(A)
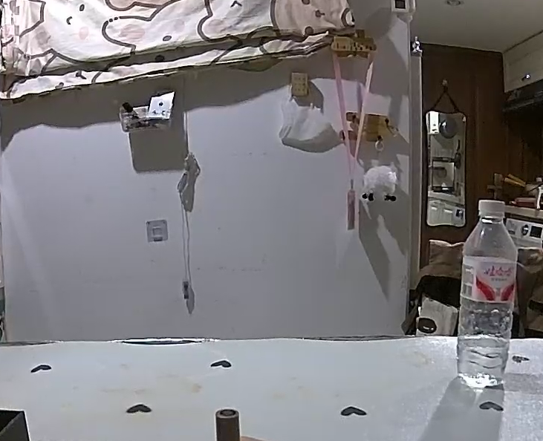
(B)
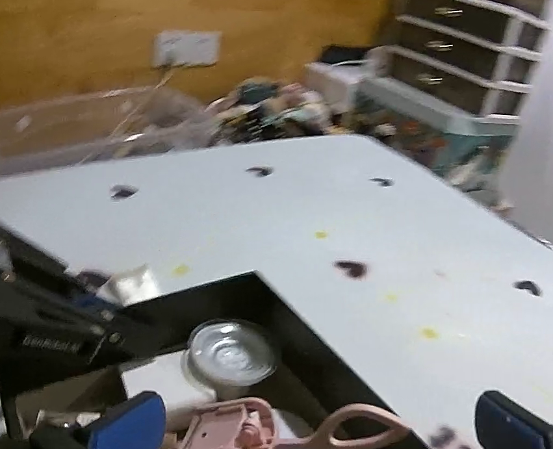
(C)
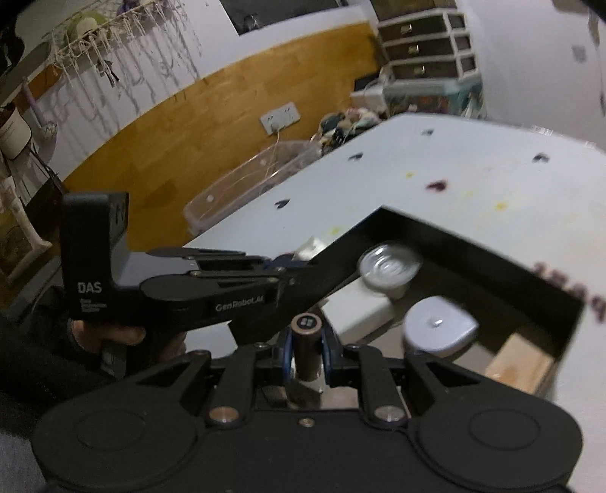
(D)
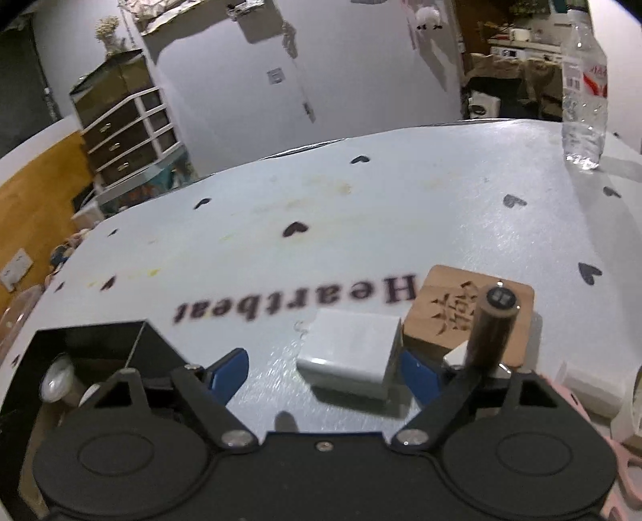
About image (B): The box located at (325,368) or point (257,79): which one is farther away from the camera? Point (257,79).
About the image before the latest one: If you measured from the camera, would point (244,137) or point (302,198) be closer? Point (302,198).
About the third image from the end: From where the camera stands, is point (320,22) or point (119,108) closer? Point (119,108).
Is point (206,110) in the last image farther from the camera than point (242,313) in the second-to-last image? Yes.
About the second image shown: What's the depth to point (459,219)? 0.57 m.
